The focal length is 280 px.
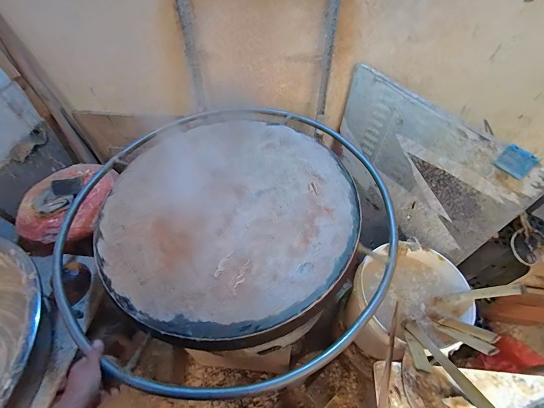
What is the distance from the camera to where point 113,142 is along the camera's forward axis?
129.9 centimetres

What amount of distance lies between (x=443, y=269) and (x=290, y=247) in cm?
52.5

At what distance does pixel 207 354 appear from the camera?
1242 mm

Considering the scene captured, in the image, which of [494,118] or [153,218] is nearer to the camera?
[153,218]

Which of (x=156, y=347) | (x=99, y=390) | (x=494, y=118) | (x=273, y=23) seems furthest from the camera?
(x=156, y=347)

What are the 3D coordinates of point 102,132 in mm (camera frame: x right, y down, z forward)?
(-774, -325, 1254)

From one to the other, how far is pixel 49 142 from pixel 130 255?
898 mm

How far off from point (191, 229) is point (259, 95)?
621 millimetres

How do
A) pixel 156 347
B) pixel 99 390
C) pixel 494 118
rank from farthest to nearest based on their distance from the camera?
pixel 156 347, pixel 494 118, pixel 99 390

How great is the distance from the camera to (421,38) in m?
0.816

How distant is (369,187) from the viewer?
1077 millimetres

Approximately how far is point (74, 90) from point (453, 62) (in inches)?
55.75

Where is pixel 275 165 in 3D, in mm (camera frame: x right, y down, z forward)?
(11, -107, 760)

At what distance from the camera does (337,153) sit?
1.100m

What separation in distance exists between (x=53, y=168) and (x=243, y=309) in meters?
1.110

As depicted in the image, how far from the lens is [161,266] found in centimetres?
59.5

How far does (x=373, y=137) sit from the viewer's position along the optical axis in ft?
3.132

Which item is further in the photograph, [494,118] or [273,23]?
[494,118]

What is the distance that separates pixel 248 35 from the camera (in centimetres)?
88.6

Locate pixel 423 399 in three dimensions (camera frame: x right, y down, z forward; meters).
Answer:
(0.316, 0.408, 0.574)

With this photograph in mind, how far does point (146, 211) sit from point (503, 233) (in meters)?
0.981

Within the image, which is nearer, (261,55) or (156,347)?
(261,55)

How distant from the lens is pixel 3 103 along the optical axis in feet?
3.313
